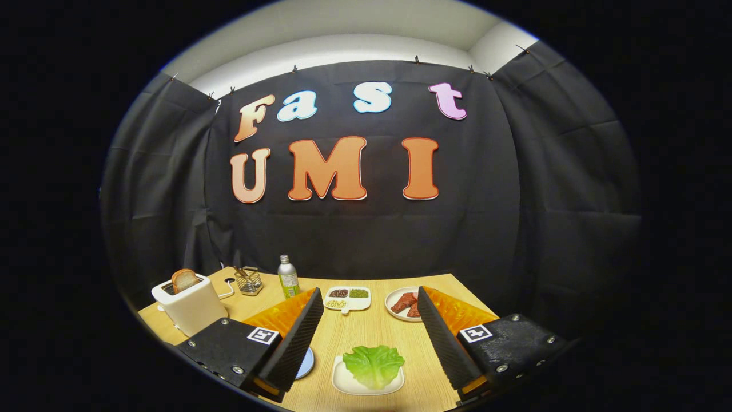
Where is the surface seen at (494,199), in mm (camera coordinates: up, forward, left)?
(79, 767, -603)

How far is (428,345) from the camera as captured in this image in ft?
1.11

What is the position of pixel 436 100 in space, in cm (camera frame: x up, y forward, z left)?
(64.5, 73.4, -32.6)

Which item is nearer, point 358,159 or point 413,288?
point 413,288

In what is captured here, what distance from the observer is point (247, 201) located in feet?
2.87

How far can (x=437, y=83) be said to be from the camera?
0.72 m

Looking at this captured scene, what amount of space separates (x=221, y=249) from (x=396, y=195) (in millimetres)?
1148

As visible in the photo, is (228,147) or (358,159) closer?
(358,159)

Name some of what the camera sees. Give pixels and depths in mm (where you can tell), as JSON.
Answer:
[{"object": "toaster", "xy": [191, 306]}, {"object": "blue plate", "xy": [306, 362]}, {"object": "wooden table", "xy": [366, 332], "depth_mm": 422}]

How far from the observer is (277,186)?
0.84 m

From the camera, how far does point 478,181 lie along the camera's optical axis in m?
0.78

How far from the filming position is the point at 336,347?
347mm

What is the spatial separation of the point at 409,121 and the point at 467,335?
2.964ft

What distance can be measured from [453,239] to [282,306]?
865mm

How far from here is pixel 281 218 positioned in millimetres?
859

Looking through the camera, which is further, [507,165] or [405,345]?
[507,165]

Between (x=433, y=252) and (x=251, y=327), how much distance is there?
2.859 feet

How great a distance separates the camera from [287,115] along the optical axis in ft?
2.60
